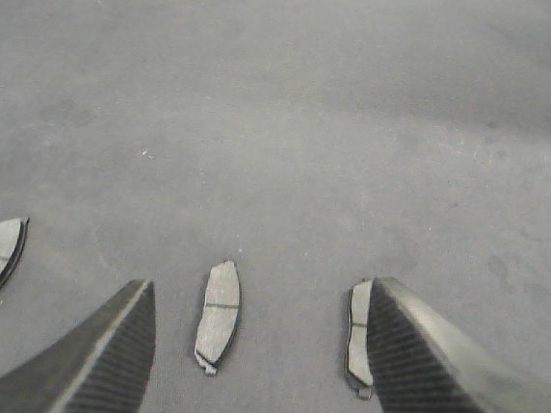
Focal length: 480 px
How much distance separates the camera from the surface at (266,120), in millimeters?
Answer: 621
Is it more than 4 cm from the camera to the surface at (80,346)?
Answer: yes
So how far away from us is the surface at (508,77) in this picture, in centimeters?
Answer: 69.8
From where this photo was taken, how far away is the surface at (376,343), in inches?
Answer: 4.7
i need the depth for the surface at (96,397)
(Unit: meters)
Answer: 0.084
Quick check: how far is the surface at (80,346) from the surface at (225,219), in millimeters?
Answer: 439
